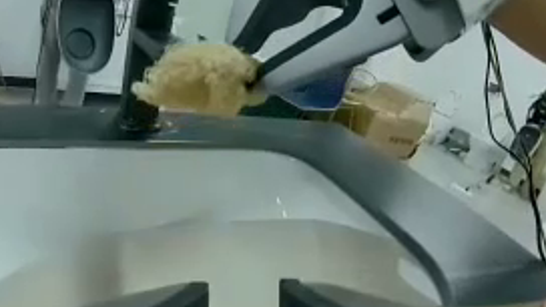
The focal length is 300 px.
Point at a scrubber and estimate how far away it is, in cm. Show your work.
Pixel: (191, 73)
Edge pixels: (198, 43), (198, 113)
Apparent span = 113 - 43 = 70 px
Actual span ~ 3.7 cm
Depth = focal length * actual span / apparent span = 300 * 3.7 / 70 = 15.9 cm
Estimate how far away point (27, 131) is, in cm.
29.8
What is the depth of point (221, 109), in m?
0.169
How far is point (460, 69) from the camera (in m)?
3.759
